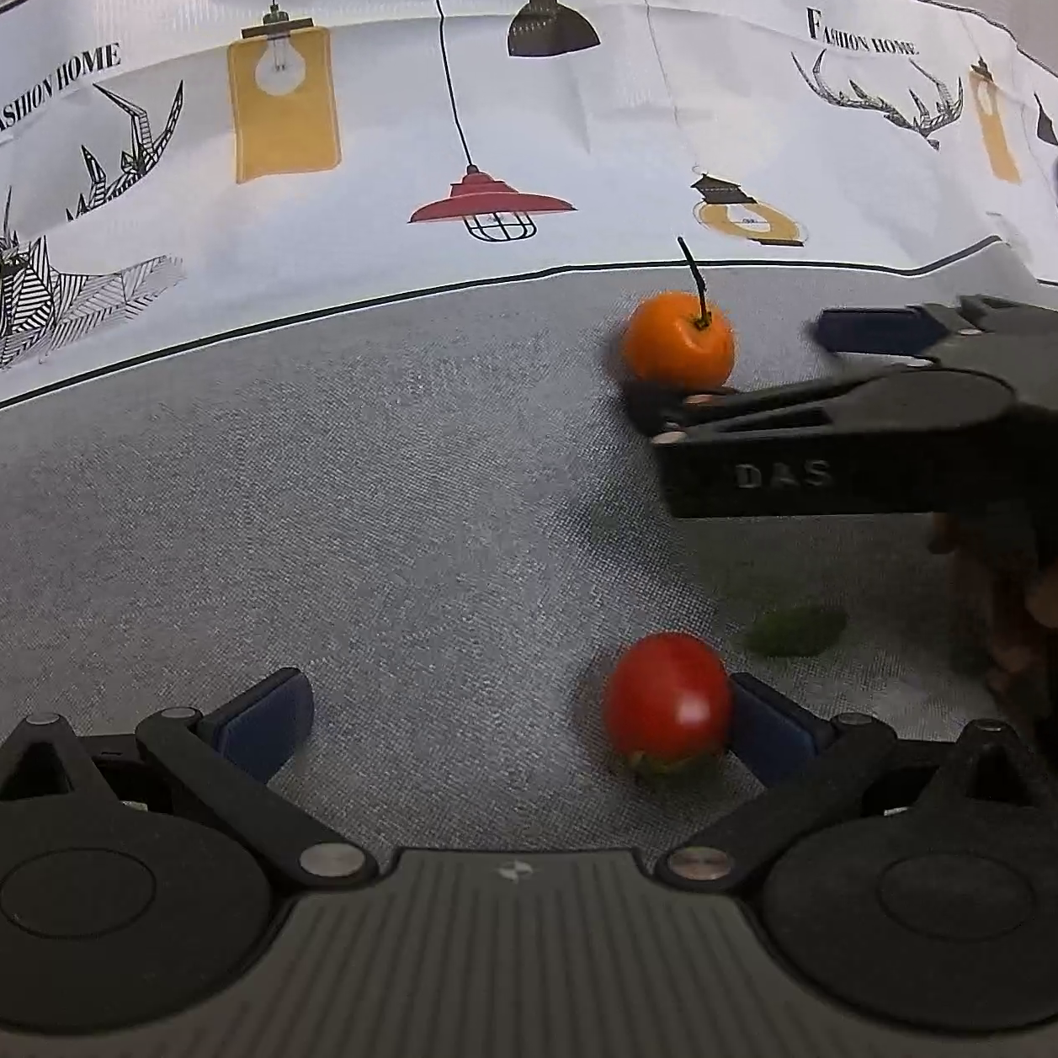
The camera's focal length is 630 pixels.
Prompt: Before I do anything, I need to know how wide the red tomato @ column 665, row 702 is. No need to be exact.
Response: 3 centimetres

Prompt: distance from the small green leaf @ column 800, row 630 to the red tomato @ column 665, row 702? No need to be exact.
Response: 6 centimetres

Prompt: What's the distance from my viewpoint to the red tomato @ column 665, row 702? No need to be exact.
Response: 13 centimetres

